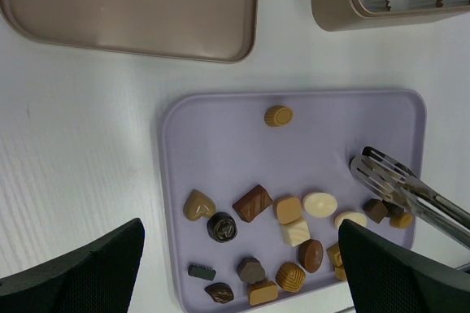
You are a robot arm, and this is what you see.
What's the chocolate seen at (x=257, y=200)'s width? Tell me briefly.

The breadth of the chocolate seen at (x=257, y=200) is about 2.3 centimeters.

Let me know the length of the chocolate seen at (x=257, y=200). Tell me briefly.

The longest side of the chocolate seen at (x=257, y=200) is approximately 3.5 centimeters.

